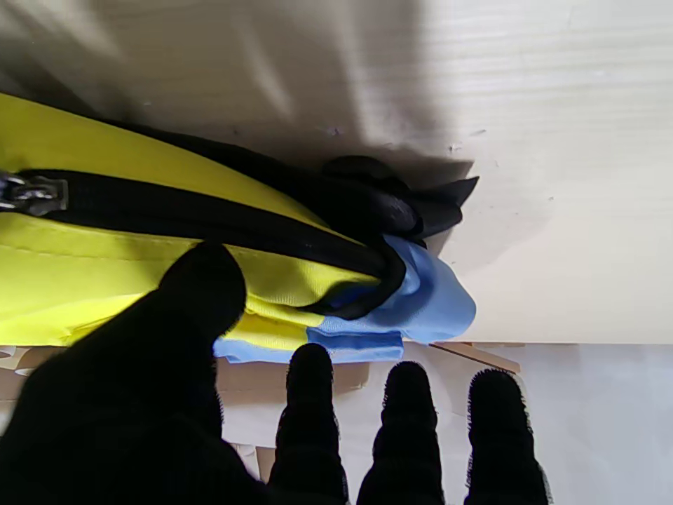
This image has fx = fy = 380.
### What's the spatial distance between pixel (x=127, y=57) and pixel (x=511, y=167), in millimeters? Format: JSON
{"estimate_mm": 157}

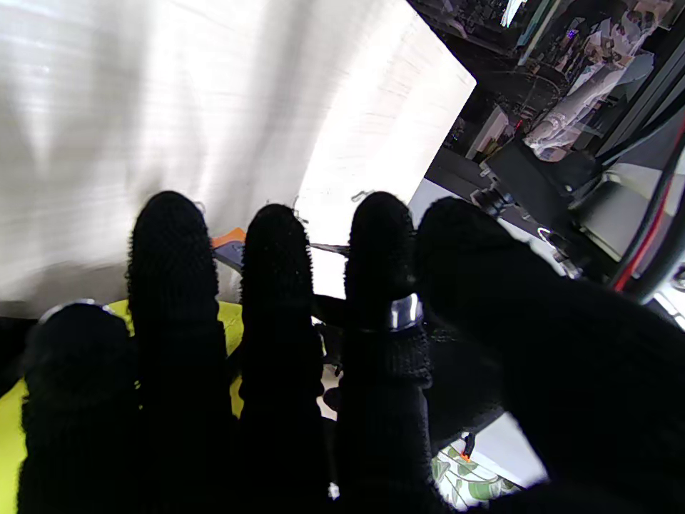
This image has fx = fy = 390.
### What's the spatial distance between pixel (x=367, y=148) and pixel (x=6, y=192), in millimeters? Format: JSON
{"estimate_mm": 275}

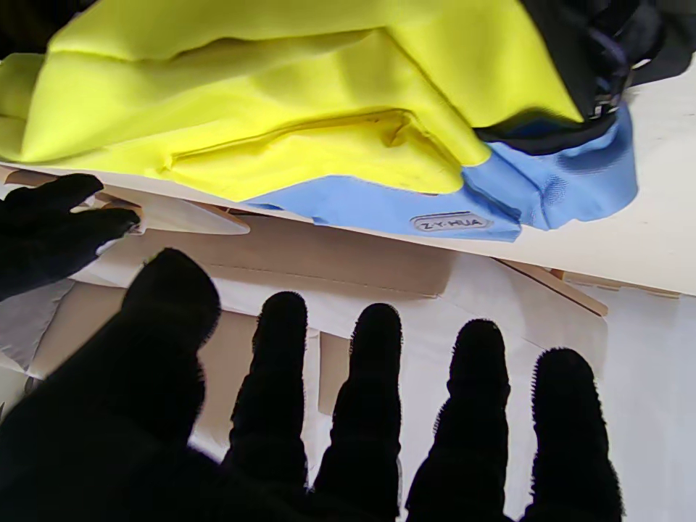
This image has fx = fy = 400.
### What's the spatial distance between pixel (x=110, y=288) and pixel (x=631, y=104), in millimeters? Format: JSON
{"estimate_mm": 866}

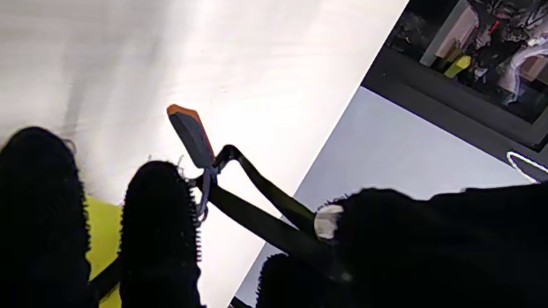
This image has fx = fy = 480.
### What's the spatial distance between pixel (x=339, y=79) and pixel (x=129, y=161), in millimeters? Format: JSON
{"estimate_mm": 364}

